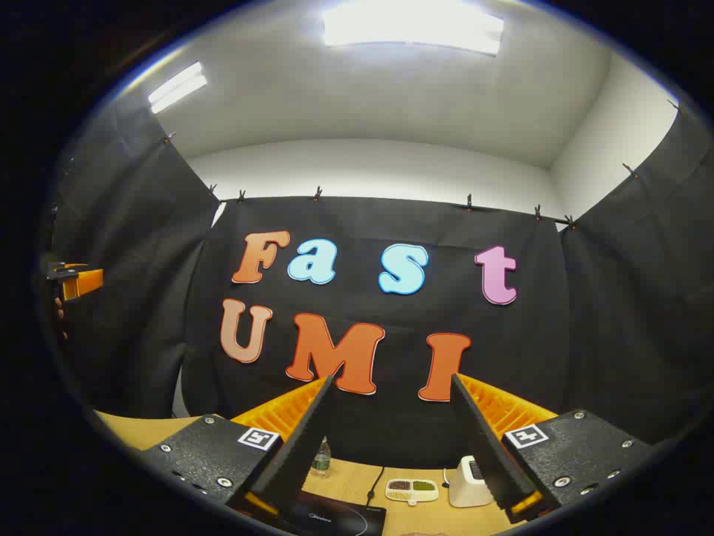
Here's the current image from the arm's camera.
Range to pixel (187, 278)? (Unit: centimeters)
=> 98 centimeters
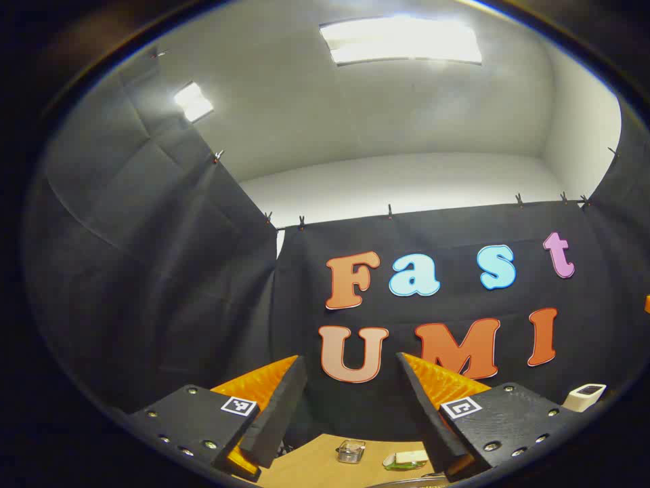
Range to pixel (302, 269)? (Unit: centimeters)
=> 71 centimeters
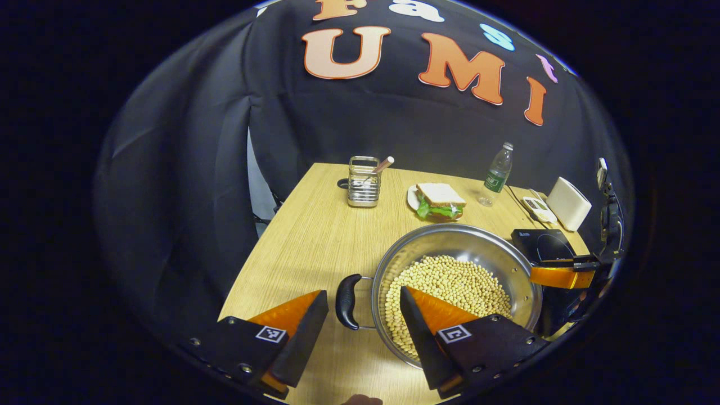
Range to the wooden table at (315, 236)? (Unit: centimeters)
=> 33 centimeters
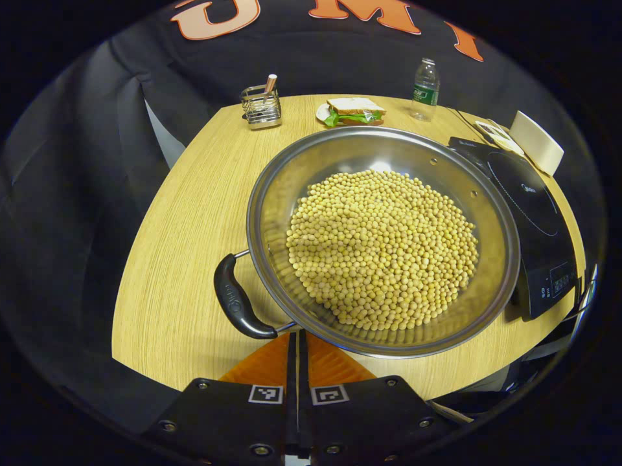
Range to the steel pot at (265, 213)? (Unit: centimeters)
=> 18 centimeters
